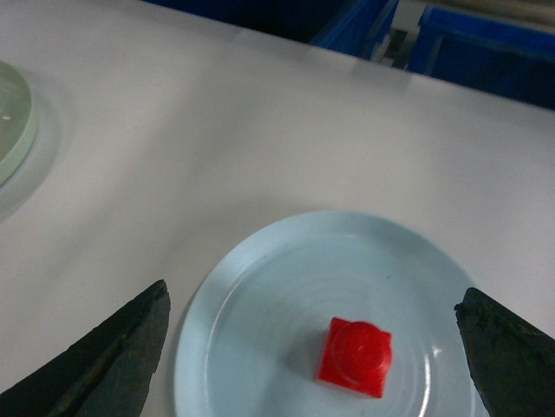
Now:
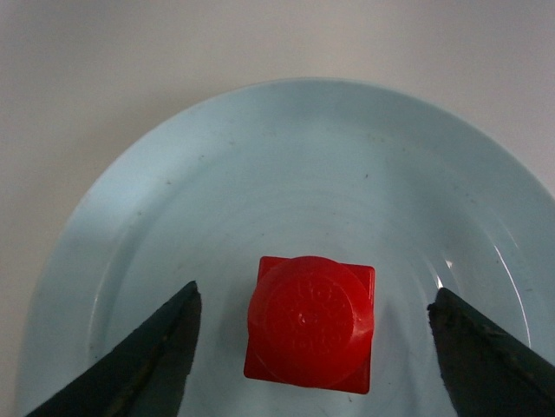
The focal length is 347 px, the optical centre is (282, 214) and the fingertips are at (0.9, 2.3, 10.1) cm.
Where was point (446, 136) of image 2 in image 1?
[439, 262]
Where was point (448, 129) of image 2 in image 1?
[441, 258]
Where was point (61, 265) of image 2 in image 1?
[201, 299]
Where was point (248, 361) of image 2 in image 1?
[321, 371]
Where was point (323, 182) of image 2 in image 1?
[361, 276]
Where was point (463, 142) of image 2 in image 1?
[449, 268]
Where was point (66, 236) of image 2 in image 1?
[208, 282]
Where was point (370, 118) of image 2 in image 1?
[395, 242]
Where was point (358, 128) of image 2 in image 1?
[387, 246]
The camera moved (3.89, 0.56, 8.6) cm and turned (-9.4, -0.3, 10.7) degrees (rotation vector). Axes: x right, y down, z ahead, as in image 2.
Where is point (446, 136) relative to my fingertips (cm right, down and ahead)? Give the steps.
Same point in image 1: (439, 262)
Lens distortion: small
Corrected for the turn = (439, 262) rotated by (9.4, 0.3, -10.7) degrees = (442, 175)
Disparity in y = 175 - 136 = 39 px
Pixels from centre = 175 - 214 = -39 px
Depth = (focal length · move down - pixels from centre · move ahead) / disparity = (347 · 0.56 - (-39) · 8.6) / 39 = (194.32 - (-335.4)) / 39 = 529.72 / 39 = 13.6 cm
Right of the camera = (x - centre x) · depth / focal length = (446 - 282) · 13.6 / 347 = 6.4 cm
Down from the camera = (y - centre y) · depth / focal length = (136 - 214) · 13.6 / 347 = -3.1 cm
Offset = (right, down, depth) - fingertips = (6.4, -3.1, 13.6) - (0.9, 2.3, 10.1) = (5.5, -5.4, 3.5) cm
Between the fingers? no
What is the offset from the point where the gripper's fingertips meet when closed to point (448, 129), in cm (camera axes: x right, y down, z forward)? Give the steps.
Same point in image 1: (441, 258)
Lens distortion: small
Corrected for the turn = (441, 258) rotated by (9.4, 0.3, -10.7) degrees = (443, 171)
Disparity in y = 171 - 129 = 42 px
Pixels from centre = 171 - 214 = -43 px
Depth = (focal length · move down - pixels from centre · move ahead) / disparity = (347 · 0.56 - (-43) · 8.6) / 42 = (194.32 - (-369.8)) / 42 = 564.12 / 42 = 13.4 cm
Right of the camera = (x - centre x) · depth / focal length = (448 - 282) · 13.4 / 347 = 6.4 cm
Down from the camera = (y - centre y) · depth / focal length = (129 - 214) · 13.4 / 347 = -3.3 cm
Offset = (right, down, depth) - fingertips = (6.4, -3.3, 13.4) - (0.9, 2.3, 10.1) = (5.5, -5.6, 3.3) cm
Between the fingers? no
